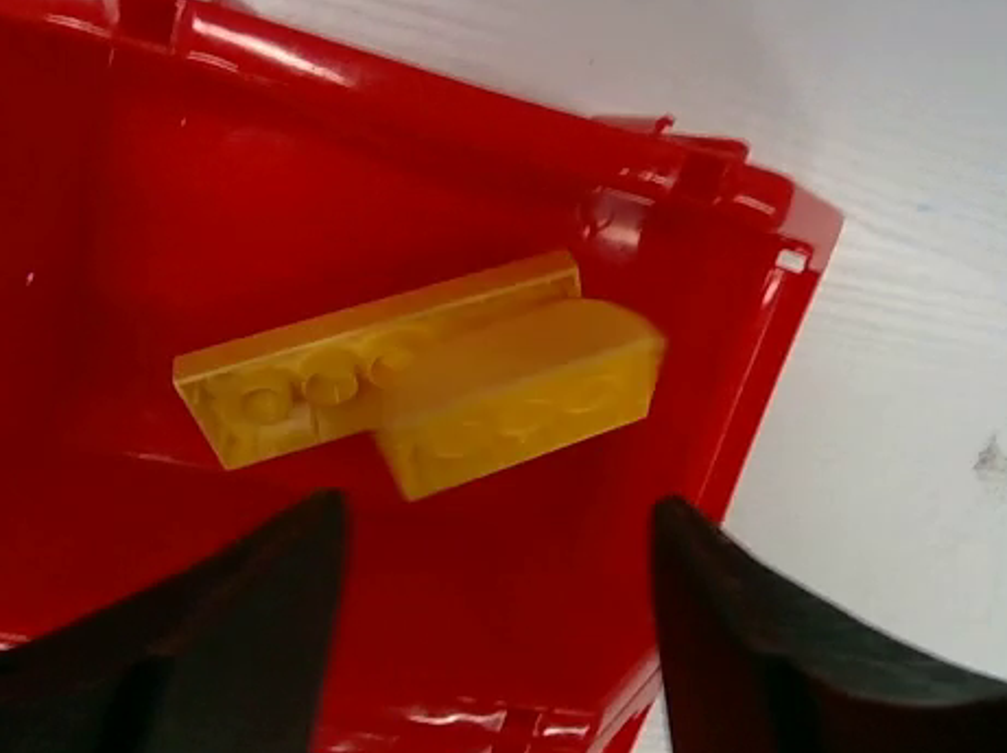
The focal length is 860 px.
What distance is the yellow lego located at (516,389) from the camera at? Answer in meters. approx. 0.174 m
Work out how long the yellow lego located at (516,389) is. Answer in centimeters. approx. 6.3 cm
